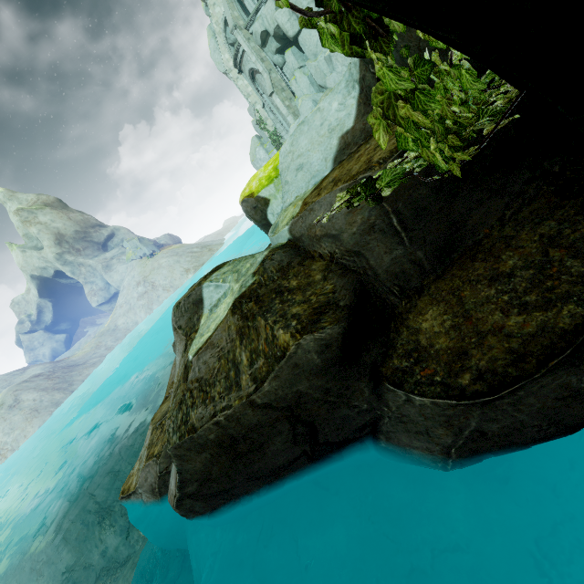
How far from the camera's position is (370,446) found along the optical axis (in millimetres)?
3084

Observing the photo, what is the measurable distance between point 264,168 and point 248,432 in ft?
21.1

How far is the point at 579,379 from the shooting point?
181 centimetres

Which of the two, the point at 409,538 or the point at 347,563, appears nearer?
the point at 409,538

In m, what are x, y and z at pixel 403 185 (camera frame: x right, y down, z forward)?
(1.05, -1.00, 2.75)

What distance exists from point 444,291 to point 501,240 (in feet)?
2.04

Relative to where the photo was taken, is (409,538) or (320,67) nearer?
(409,538)

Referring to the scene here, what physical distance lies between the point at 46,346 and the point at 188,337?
6978 cm

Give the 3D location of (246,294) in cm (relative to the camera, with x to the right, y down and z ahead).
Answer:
(-58, 3, 374)

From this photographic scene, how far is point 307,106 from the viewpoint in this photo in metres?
28.8

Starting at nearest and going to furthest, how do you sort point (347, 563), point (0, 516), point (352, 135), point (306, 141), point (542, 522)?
point (542, 522)
point (347, 563)
point (352, 135)
point (306, 141)
point (0, 516)

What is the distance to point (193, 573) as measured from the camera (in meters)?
4.49

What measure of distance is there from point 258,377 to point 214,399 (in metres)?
0.65

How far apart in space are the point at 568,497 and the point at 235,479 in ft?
9.94

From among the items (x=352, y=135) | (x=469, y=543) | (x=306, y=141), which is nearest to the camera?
(x=469, y=543)

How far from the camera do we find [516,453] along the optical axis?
2.51 meters

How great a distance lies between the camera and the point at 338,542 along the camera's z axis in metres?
2.93

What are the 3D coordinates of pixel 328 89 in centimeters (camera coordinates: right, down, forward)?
(302, -1650, 2384)

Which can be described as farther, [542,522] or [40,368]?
[40,368]

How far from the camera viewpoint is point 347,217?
320 centimetres

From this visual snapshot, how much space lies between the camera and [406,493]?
9.37ft

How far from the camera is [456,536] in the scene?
7.79ft

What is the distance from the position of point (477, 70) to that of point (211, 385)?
3.87 m
